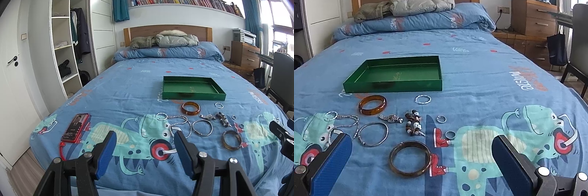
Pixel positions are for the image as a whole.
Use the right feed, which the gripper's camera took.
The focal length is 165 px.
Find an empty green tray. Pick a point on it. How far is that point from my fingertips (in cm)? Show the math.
Where the fingertips would meet: pixel (423, 132), depth ≈ 12.9 cm
Empty green tray: pixel (391, 87), depth ≈ 45.9 cm
Ahead = object depth − fingertip depth = 45.9 − 12.9 = 33.0 cm
Right of the fingertips ≈ -8.7 cm
Down from the fingertips ≈ -3.3 cm
Straight-line distance = √(ahead² + right² + down²) = √(33.0² + (-8.7)² + (-3.3)²) = 34.3 cm
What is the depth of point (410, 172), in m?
0.240
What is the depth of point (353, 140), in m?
0.318
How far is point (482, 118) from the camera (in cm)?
34.2
